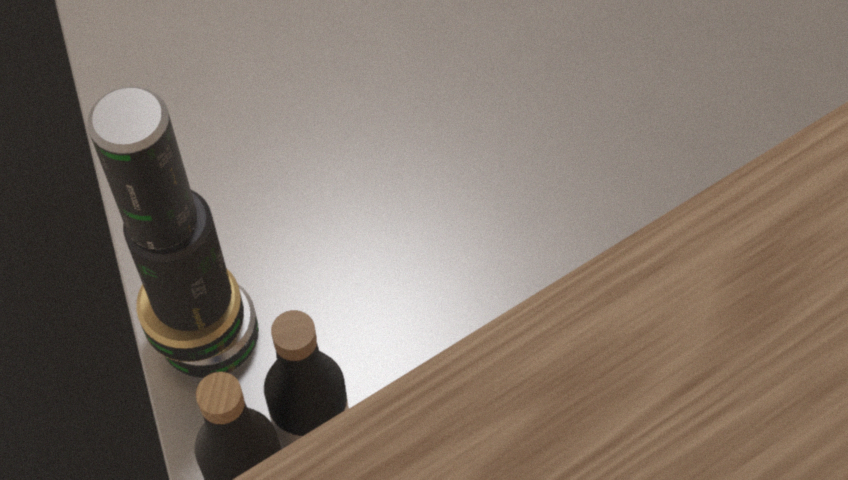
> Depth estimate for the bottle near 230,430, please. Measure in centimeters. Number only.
92.1
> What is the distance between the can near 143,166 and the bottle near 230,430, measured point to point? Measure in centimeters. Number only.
18.5
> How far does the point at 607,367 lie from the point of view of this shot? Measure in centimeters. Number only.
63.8
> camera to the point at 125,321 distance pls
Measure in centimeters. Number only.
211.2
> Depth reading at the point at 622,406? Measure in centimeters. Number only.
62.8
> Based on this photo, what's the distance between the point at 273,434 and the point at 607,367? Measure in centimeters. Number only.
39.9
